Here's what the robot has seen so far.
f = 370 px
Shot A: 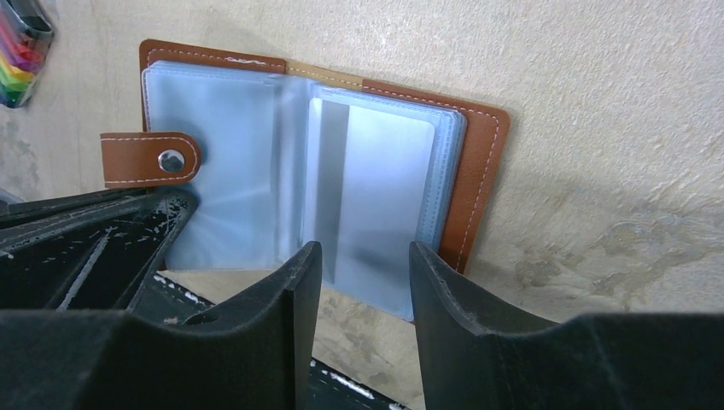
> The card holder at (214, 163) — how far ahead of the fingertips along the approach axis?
Something like 3.7 cm.
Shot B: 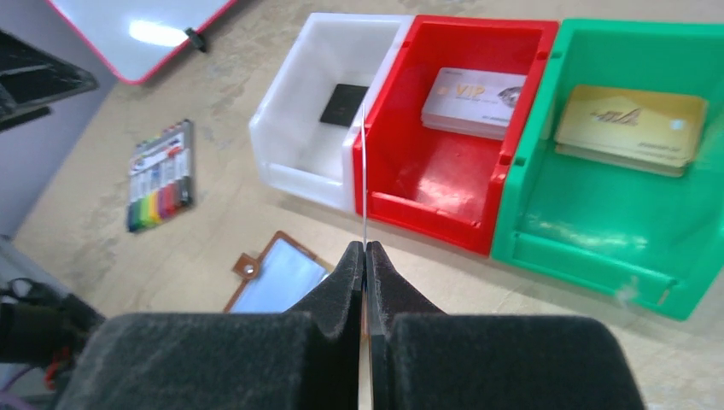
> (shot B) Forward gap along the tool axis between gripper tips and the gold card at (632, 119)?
About 15.2 cm along the axis.
